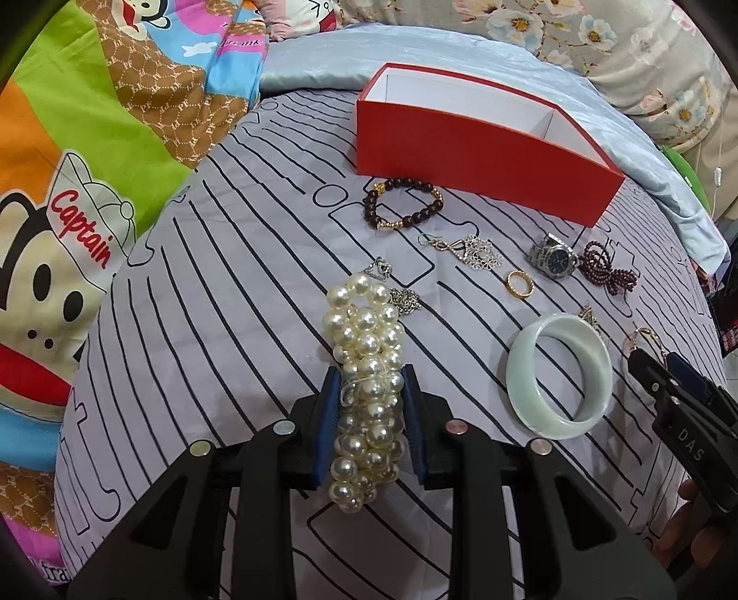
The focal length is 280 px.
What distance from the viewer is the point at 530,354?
0.401 ft

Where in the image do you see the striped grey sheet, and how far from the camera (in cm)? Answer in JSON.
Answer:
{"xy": [231, 323], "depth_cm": 14.5}

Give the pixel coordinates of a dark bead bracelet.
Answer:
[369, 208]

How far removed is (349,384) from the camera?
0.109 meters

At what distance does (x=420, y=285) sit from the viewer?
0.539ft

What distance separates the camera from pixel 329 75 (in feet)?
1.015

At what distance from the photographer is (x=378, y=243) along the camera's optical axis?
0.586 ft

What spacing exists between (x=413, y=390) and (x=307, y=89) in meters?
0.439

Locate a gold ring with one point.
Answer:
(510, 282)

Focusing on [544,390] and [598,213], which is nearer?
[544,390]

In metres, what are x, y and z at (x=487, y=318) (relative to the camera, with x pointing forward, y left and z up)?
(0.154, -0.069, -0.011)

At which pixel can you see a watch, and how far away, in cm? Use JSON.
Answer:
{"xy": [554, 256], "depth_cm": 16.5}

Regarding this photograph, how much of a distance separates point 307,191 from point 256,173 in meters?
0.059

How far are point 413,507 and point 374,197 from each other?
0.193m

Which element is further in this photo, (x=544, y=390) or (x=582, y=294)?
(x=582, y=294)

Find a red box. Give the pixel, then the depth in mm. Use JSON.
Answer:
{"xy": [485, 153], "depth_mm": 176}

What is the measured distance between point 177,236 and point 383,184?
16.1cm

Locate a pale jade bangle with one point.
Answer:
(521, 388)

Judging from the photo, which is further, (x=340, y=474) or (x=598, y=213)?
(x=598, y=213)

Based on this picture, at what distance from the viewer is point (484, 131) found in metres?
0.161

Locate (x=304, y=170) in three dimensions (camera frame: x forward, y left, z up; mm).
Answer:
(216, 54, 109)

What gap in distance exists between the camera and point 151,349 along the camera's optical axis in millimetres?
132

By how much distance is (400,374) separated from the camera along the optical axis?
0.357ft
